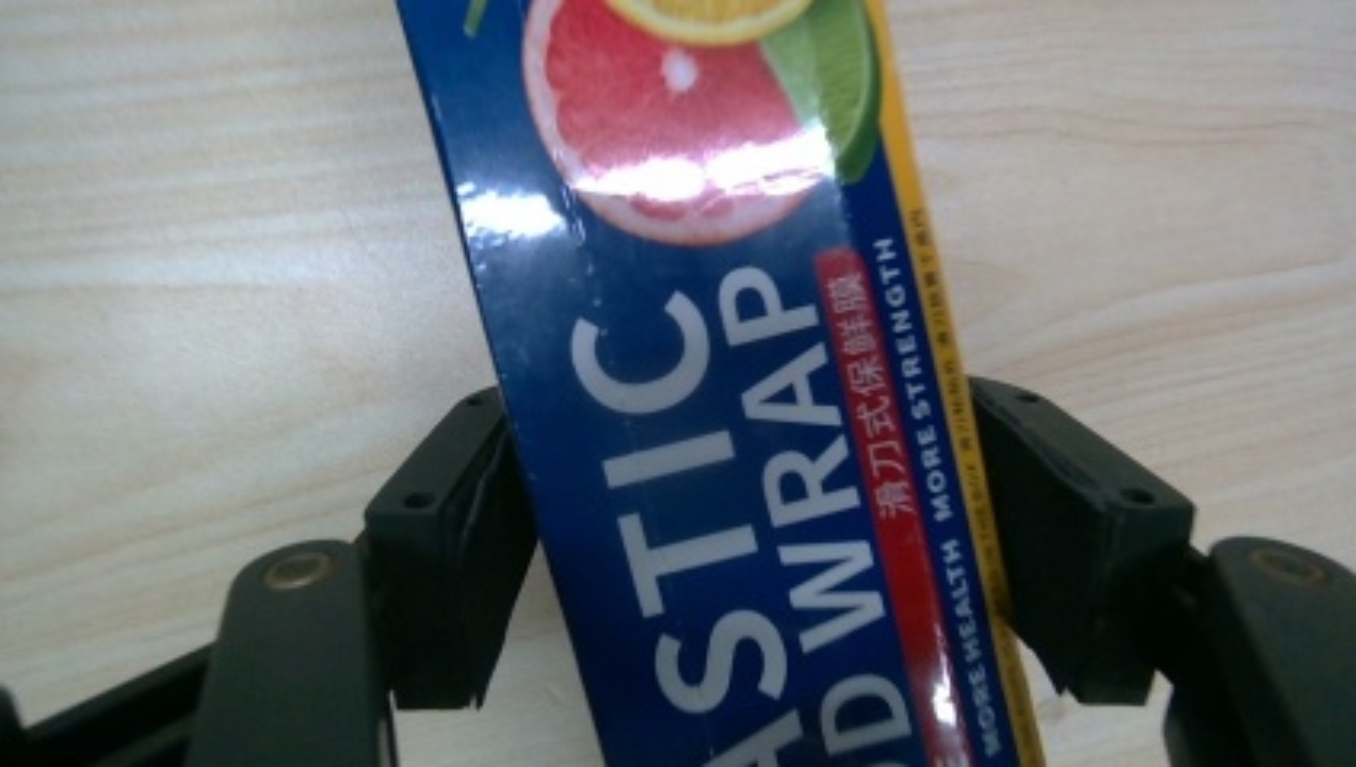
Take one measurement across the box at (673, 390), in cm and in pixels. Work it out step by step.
True span ≈ 4.5 cm
Endpoints: (514, 426), (948, 329)
Span in the image = √((948 − 514)² + (426 − 329)²) = 445 px
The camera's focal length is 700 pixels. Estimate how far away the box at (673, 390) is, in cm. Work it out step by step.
Depth = focal length × true span ÷ span in the image = 700 × 4.5 ÷ 445 = 7.1 cm
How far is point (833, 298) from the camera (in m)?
0.070
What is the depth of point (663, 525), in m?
0.070
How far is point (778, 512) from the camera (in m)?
0.070
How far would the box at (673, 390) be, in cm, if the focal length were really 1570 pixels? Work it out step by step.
Depth = focal length × true span ÷ span in the image = 1570 × 4.5 ÷ 445 = 15.9 cm
